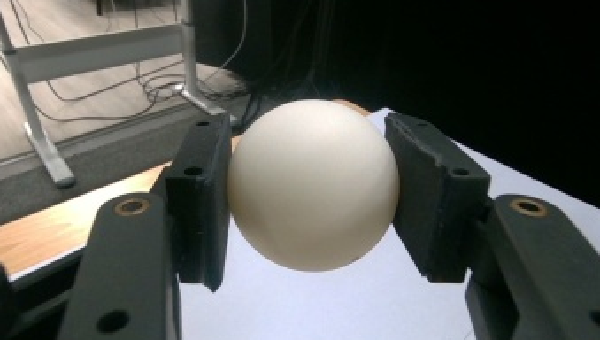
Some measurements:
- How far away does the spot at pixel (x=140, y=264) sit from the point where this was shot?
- 6.0 centimetres.
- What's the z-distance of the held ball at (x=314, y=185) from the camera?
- 9.3 centimetres.
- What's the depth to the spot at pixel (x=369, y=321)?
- 33.1 centimetres.
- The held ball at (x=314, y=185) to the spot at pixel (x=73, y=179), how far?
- 159.3 centimetres.
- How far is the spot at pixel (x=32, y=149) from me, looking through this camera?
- 159.7 centimetres.
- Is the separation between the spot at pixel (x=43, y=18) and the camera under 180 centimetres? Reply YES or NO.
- NO.
